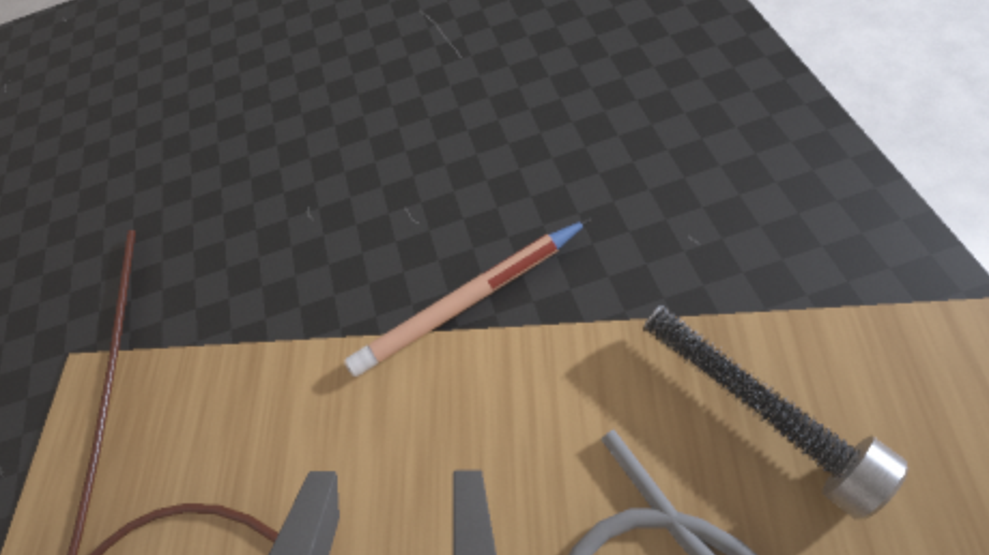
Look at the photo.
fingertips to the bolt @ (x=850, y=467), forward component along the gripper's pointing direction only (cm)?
About 6 centimetres, forward only.
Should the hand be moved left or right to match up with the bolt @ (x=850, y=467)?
The answer is right.
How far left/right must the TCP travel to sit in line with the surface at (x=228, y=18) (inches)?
5 inches to the left.
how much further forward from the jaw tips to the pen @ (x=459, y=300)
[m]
Close to 0.13 metres.
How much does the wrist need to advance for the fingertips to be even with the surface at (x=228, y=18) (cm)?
29 centimetres from the fingertips.
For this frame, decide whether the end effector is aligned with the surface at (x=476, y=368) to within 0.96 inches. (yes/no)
No
